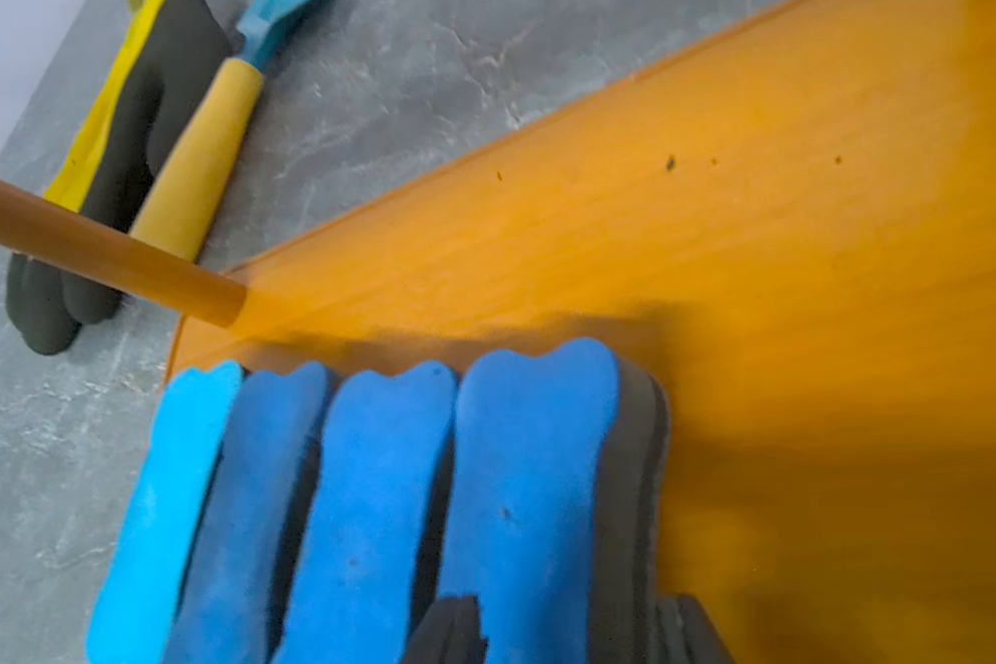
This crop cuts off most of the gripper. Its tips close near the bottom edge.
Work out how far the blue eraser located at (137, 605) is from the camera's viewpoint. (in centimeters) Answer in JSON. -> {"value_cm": 15.9}
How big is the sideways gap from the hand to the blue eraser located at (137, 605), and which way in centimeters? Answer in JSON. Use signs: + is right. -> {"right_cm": -10.1}
